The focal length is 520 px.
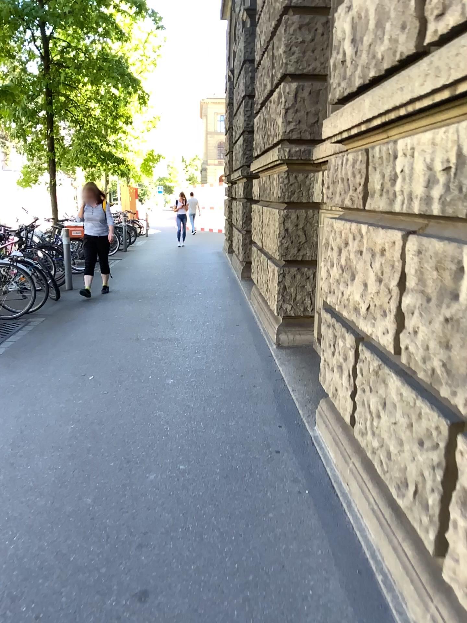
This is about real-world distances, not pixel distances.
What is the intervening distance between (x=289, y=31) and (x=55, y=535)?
13.2 feet

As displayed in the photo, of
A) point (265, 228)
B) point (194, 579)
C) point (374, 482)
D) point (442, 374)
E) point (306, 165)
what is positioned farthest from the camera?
point (265, 228)

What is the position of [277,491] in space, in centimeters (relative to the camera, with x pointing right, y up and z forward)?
(21, -88, 250)

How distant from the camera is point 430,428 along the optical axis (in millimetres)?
1562

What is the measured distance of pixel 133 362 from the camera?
4.44 meters

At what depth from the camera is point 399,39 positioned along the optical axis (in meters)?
1.77

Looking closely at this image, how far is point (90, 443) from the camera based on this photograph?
119 inches

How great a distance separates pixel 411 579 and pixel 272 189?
3.48 metres

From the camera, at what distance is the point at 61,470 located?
2.72 metres

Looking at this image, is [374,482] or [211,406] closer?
[374,482]

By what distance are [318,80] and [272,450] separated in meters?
2.82

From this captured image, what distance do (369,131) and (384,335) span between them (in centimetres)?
94

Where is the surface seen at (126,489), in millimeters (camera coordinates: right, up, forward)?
(-527, -875, 2531)

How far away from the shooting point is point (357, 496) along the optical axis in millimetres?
2285

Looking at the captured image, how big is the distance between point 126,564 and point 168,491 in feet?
1.69

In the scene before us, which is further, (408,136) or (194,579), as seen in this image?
(194,579)

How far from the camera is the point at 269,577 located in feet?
6.38

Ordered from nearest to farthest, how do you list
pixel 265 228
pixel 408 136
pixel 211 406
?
1. pixel 408 136
2. pixel 211 406
3. pixel 265 228

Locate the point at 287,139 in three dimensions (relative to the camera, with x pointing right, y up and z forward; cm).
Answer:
(43, 141, 428)

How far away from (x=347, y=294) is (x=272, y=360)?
201 cm

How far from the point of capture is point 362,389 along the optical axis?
225 cm

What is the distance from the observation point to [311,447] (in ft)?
9.59
